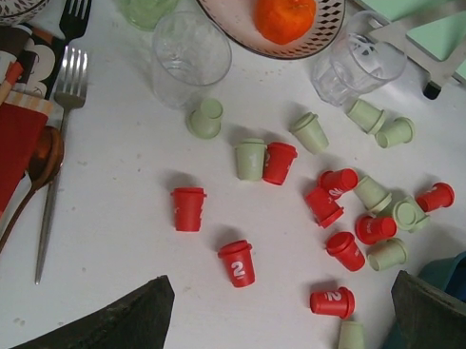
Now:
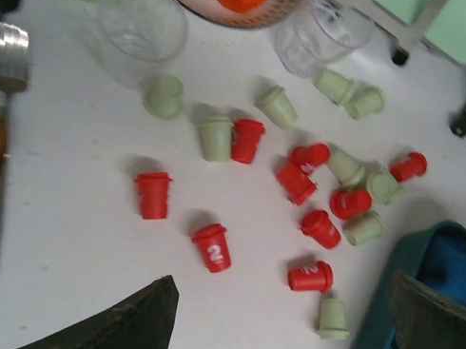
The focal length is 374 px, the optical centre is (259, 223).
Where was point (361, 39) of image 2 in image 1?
[394, 72]
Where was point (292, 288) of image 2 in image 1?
[313, 311]
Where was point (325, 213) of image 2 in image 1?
[351, 235]
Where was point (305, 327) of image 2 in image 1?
[324, 348]
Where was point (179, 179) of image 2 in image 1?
[212, 195]
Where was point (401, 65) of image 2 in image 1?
[432, 98]
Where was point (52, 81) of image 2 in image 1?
[105, 99]
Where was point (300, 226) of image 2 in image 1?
[326, 246]
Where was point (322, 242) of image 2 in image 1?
[346, 264]
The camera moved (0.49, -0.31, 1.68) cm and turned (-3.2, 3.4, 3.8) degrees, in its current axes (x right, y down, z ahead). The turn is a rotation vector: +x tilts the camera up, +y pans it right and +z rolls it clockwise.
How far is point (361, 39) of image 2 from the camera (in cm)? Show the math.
Same point in image 1: (394, 72)
Lens distortion: small
Corrected for the turn = (394, 72) rotated by (3.2, -3.4, -3.8) degrees = (361, 42)
Shift in y = 42 - 39 = 3 px, too small to triangulate
Depth by eye ~ 44.2 cm
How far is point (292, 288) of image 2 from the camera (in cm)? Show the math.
Same point in image 1: (313, 311)
Lens distortion: small
Corrected for the turn = (313, 311) rotated by (3.2, -3.4, -3.8) degrees = (295, 286)
Shift in x = 295 - 292 = 3 px, too small to triangulate
Depth by eye ~ 40.7 cm
